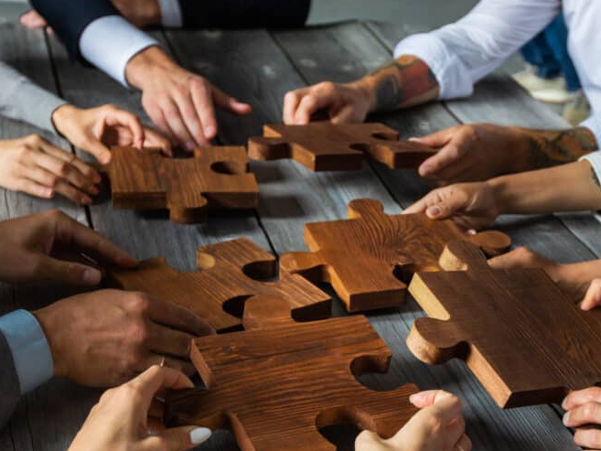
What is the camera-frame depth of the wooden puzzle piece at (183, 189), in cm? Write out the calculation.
Edge pixels: (109, 187), (258, 185)
Real size across the view ≈ 27.6 cm
Size in pixels = √((258 − 109)² + (187 − 185)²) = 149 px
Focal length ≈ 820 px
Distance = focal length × real size / size in pixels = 820 × 27.6 / 149 = 151.9 cm
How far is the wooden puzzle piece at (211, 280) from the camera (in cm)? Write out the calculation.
Edge pixels: (112, 273), (331, 309)
Real size across the view ≈ 34.6 cm
Size in pixels = √((331 − 112)² + (309 − 273)²) = 222 px
Distance = focal length × real size / size in pixels = 820 × 34.6 / 222 = 127.8 cm
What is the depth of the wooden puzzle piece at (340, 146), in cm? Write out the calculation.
Edge pixels: (247, 150), (436, 150)
Real size across the view ≈ 38.1 cm
Size in pixels = 436 − 247 = 189 px
Distance = focal length × real size / size in pixels = 820 × 38.1 / 189 = 165.3 cm
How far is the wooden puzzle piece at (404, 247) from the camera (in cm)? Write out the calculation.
Edge pixels: (280, 267), (510, 241)
Real size across the view ≈ 39.0 cm
Size in pixels = √((510 − 280)² + (267 − 241)²) = 231 px
Distance = focal length × real size / size in pixels = 820 × 39.0 / 231 = 138.4 cm
